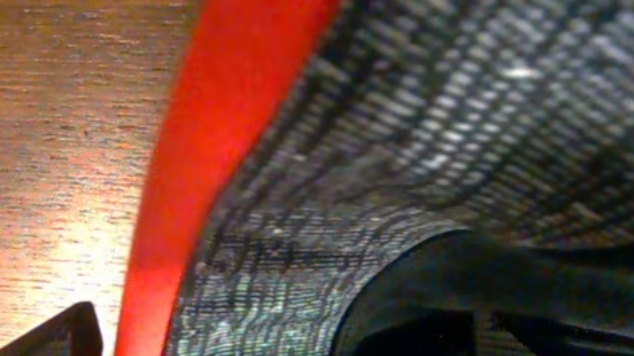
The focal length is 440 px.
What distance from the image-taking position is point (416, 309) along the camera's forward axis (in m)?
0.108

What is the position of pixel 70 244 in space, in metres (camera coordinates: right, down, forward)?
(-0.063, 0.017, 0.108)

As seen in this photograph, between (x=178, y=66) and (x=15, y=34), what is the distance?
0.033 metres

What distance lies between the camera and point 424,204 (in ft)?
0.312

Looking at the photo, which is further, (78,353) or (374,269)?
(374,269)

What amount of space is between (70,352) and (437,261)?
3.16 inches

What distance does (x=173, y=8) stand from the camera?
78mm

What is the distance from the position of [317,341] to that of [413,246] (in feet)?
0.117

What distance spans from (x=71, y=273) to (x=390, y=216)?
85mm

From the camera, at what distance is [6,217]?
4.07 inches

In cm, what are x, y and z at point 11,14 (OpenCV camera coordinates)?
(-5.8, -3.1, 7.8)

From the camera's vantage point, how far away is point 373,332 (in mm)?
112

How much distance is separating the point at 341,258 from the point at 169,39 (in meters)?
0.061

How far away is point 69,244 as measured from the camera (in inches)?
4.24

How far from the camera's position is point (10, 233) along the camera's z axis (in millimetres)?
106

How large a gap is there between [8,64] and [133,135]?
28mm

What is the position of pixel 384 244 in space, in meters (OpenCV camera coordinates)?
(0.015, 0.015, 0.102)

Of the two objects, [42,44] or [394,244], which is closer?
[42,44]

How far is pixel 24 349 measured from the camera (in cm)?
6.8

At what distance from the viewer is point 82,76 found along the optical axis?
0.085m
